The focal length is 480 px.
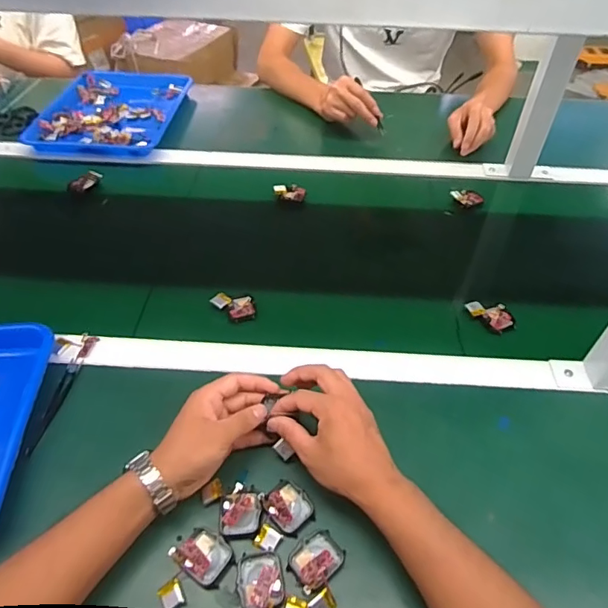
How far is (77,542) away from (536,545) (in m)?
0.397

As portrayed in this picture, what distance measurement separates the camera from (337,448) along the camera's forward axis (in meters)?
0.420

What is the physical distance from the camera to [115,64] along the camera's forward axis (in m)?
2.215

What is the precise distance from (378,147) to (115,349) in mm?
619

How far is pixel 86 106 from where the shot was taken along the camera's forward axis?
968 mm

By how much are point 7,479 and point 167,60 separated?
2.191 m

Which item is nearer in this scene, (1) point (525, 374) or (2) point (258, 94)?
(1) point (525, 374)

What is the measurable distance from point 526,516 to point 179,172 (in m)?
0.692

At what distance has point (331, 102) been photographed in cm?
87.0

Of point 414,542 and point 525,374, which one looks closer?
point 414,542

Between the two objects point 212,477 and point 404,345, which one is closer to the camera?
point 212,477

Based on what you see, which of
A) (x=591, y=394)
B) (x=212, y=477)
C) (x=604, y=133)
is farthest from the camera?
(x=604, y=133)

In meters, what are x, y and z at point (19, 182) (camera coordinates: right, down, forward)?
(-0.535, -0.229, 0.924)

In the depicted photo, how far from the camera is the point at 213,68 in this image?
2314mm

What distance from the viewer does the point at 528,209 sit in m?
0.864

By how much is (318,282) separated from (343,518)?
49.7cm

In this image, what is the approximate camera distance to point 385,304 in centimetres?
59.7

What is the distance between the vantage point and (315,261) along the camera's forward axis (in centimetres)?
86.6

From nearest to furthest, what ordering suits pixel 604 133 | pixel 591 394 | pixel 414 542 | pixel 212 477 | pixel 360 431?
pixel 414 542 < pixel 360 431 < pixel 212 477 < pixel 591 394 < pixel 604 133

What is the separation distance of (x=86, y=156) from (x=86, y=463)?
581mm

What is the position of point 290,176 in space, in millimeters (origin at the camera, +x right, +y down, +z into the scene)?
(-21, -212, 801)

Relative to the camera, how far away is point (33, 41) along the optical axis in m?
1.132

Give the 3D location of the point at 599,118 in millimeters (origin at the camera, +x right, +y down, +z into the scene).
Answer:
(637, -401, 1024)
